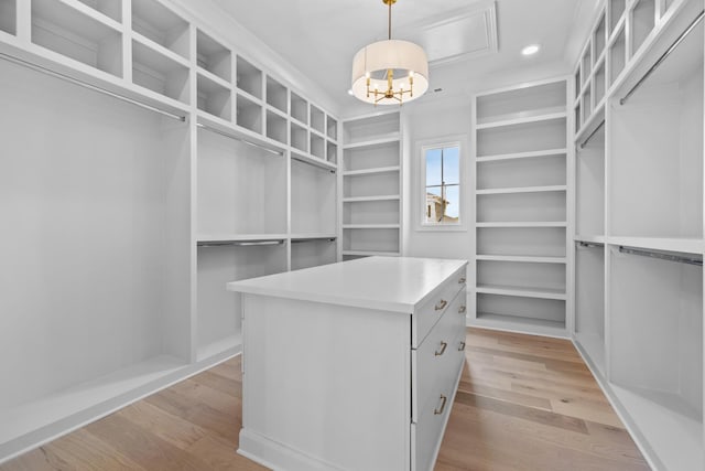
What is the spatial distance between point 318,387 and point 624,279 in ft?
6.50

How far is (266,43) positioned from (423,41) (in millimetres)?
1408

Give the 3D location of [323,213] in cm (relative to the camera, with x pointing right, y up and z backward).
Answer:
(-40, 30, -432)

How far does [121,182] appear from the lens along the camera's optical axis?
2.19m

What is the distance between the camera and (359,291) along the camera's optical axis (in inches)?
49.3

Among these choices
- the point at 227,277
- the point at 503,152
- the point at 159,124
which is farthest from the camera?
the point at 503,152

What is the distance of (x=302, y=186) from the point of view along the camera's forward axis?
404 cm

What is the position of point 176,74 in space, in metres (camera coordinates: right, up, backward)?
(-1.29, 1.18, -2.33)

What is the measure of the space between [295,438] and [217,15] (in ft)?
9.41

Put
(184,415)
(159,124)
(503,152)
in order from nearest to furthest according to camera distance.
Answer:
1. (184,415)
2. (159,124)
3. (503,152)

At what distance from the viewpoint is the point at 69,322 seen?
194cm

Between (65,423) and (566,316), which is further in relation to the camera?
(566,316)

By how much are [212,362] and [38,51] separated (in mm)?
2122

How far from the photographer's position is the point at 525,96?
3523 mm

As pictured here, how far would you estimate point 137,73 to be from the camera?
2254 mm

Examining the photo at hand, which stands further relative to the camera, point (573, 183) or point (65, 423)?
point (573, 183)

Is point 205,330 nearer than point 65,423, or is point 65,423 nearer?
point 65,423

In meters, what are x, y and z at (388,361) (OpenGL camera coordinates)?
(0.13, -0.45, -1.13)

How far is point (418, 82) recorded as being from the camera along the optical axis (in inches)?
92.7

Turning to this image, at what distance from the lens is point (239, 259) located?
3.10 m

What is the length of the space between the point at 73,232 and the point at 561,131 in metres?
4.32

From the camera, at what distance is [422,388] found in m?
1.19

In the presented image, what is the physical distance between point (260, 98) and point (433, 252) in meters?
2.58
